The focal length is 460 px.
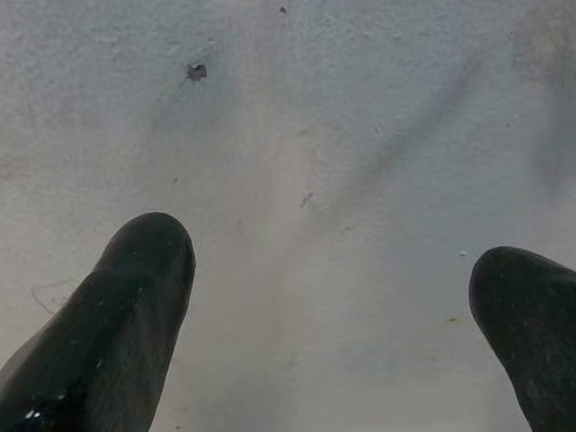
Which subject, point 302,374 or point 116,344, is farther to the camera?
point 302,374

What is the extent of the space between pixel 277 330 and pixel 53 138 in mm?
172

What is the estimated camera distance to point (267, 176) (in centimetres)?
23.4

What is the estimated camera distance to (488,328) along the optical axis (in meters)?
0.095

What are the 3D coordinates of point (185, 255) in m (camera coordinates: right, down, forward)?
(-0.022, 0.008, 0.098)

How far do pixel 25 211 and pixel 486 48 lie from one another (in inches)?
9.13

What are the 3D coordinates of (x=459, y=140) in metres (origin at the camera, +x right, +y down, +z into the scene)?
(0.088, -0.039, 0.234)

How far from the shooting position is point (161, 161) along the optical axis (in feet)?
0.730

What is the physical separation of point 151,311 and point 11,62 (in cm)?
16.5

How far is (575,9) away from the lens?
20.3 centimetres

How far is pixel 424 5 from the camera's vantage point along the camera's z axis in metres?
0.195

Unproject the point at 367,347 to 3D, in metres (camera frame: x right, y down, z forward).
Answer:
(0.056, 0.093, 0.322)

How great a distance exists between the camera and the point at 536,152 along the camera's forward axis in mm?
243

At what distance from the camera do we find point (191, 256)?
0.339ft

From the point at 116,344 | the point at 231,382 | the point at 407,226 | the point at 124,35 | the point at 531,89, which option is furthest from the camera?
the point at 231,382

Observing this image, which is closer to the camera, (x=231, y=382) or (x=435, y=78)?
(x=435, y=78)

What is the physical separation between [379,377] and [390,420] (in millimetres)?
65

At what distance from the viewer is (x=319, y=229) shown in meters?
0.258

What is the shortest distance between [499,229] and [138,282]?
9.76 inches

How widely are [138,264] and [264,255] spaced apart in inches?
7.29

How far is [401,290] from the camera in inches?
11.53

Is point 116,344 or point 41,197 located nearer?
point 116,344

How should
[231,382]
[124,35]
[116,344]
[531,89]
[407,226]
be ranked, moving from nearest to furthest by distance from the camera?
1. [116,344]
2. [124,35]
3. [531,89]
4. [407,226]
5. [231,382]
